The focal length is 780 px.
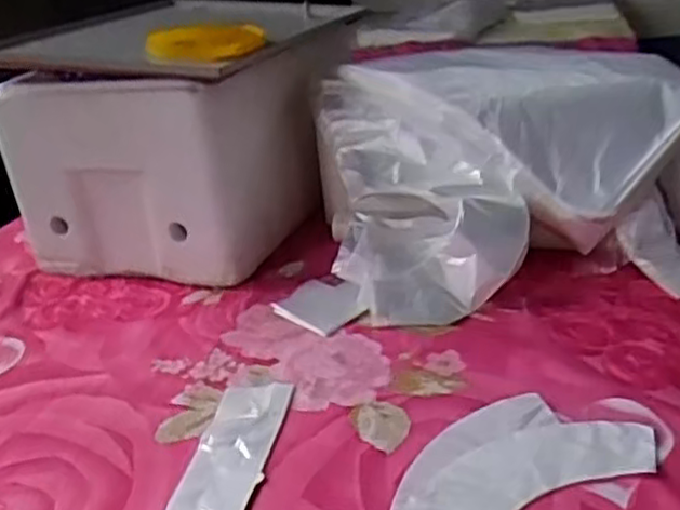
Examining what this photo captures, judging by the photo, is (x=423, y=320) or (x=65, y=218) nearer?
(x=423, y=320)

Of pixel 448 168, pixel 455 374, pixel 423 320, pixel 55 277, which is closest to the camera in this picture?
pixel 455 374

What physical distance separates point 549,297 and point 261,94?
14.83 inches

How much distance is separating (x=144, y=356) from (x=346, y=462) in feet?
0.850

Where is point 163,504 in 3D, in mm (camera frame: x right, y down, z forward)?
(-127, 180, 564)

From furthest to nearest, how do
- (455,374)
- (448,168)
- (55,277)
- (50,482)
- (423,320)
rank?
(55,277), (448,168), (423,320), (455,374), (50,482)

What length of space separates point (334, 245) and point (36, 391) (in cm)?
35.9

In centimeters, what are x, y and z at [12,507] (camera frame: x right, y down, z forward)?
(-24.1, 18.6, 57.7)

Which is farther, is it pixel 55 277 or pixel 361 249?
pixel 55 277

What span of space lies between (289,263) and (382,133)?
0.600 ft

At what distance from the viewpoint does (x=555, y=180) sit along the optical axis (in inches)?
31.49

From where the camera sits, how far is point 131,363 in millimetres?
743

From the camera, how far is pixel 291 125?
906 mm

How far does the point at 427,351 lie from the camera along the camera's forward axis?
2.329ft

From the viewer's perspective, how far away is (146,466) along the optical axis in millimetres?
604

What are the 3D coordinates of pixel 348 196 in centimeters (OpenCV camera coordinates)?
(1.0, -6.8, 89.4)

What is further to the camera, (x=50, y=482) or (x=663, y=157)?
(x=663, y=157)

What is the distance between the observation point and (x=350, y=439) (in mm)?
613

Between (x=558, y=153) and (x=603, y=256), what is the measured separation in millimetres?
128

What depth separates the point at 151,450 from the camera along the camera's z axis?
2.035ft

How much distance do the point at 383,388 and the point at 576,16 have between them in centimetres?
200.8

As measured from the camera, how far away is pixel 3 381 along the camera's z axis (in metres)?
0.735

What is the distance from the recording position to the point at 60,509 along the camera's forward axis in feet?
1.869
